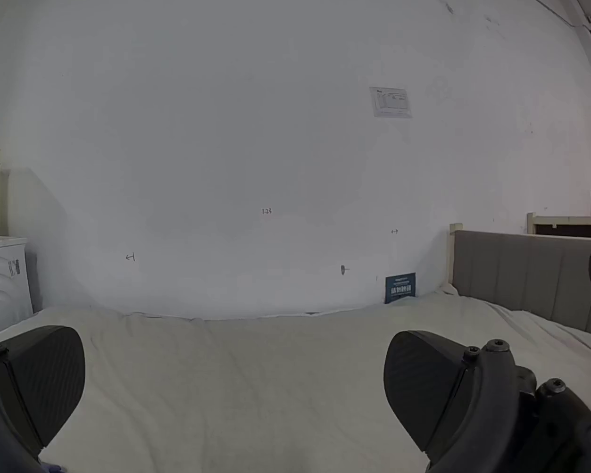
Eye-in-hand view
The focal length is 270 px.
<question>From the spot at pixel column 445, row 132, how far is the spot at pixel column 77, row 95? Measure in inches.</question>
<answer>~79.8 in.</answer>
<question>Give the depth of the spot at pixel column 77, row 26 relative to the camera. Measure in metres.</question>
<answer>~0.875 m.</answer>
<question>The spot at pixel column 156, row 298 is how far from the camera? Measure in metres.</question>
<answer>~1.118 m.</answer>
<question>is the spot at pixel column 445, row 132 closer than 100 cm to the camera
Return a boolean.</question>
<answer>False</answer>
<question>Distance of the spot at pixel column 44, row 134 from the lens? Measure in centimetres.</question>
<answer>~93.5 cm.</answer>
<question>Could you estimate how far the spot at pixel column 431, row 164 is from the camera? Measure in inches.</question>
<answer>~50.5 in.</answer>
